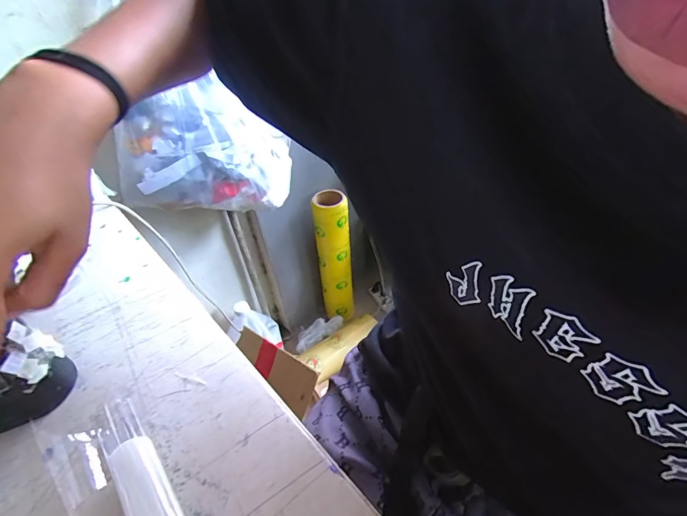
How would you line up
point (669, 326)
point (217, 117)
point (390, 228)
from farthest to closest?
point (217, 117), point (390, 228), point (669, 326)

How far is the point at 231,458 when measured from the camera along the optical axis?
28.2cm

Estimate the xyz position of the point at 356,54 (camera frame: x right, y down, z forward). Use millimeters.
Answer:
(8, -130, 244)

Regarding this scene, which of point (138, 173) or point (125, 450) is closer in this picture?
point (125, 450)

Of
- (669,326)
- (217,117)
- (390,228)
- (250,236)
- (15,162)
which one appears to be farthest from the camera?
(250,236)

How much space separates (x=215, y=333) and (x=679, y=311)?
1.130 feet

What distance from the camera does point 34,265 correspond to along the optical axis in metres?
0.210

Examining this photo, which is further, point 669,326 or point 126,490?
point 126,490

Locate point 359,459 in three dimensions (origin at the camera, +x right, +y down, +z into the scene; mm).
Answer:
(17, 215, 414)

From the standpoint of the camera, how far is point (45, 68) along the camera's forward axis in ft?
0.675

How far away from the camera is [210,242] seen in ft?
3.103

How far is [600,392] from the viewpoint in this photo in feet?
0.646

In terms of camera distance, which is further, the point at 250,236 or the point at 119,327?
the point at 250,236

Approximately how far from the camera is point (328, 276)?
115.5cm

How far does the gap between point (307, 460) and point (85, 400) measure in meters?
0.206

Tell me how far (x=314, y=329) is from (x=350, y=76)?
1001 mm

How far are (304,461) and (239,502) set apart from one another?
0.164ft

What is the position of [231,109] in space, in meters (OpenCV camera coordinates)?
(-0.203, -0.269, 0.685)

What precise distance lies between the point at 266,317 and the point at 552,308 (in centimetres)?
99.5

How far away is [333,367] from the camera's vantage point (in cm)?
108.0

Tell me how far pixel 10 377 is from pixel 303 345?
0.907m

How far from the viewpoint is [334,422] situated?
452 millimetres

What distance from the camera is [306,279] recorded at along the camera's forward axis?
4.061 ft
